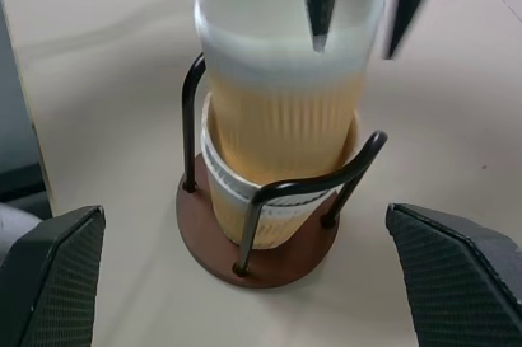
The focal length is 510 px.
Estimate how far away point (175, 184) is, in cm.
33.5
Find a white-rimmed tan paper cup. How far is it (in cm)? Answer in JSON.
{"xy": [285, 98], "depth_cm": 18.0}
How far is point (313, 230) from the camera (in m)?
0.310
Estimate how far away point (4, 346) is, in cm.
6.1
